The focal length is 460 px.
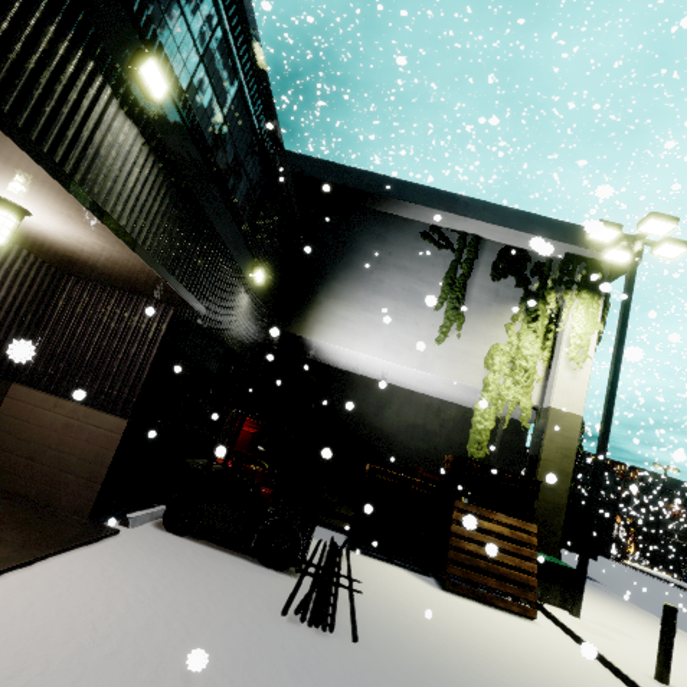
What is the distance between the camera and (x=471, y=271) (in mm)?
15055

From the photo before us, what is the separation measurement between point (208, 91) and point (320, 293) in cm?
867

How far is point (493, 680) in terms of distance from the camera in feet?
19.3

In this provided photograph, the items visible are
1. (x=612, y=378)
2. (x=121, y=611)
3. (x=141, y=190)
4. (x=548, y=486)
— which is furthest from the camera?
(x=548, y=486)

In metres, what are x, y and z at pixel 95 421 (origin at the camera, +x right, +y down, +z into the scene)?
(-3.79, 1.18, 7.09)

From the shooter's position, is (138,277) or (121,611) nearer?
(121,611)

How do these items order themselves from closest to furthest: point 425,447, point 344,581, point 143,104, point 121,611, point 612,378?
point 121,611, point 143,104, point 344,581, point 612,378, point 425,447

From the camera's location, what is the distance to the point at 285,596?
643 cm

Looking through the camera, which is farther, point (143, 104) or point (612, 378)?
point (612, 378)

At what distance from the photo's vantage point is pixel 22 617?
3.95m

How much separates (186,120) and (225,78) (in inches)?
63.5

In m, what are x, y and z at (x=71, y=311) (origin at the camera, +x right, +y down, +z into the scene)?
(-4.44, -0.53, 7.50)

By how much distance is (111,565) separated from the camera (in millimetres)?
5603

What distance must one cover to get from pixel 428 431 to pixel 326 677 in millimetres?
13789

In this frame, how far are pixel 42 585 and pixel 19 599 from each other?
16.0 inches

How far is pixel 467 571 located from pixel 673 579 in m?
41.3

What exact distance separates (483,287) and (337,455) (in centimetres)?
826

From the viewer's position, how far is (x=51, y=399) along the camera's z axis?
7.18 m

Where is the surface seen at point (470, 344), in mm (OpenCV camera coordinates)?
(4022, 19, 14583)

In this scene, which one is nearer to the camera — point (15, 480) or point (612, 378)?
point (15, 480)

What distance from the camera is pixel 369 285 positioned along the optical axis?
49.5 ft

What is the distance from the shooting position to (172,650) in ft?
13.8

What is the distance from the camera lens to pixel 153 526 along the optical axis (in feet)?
25.4
